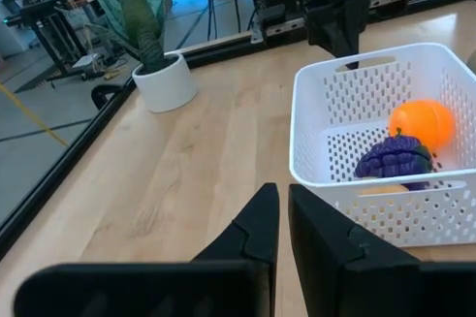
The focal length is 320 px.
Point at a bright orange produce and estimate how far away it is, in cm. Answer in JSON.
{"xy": [423, 118], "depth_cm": 29.5}
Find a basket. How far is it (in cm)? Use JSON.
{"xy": [451, 213], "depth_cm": 20.5}
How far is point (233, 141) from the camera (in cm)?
43.0
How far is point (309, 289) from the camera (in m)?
0.081
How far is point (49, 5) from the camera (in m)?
3.548
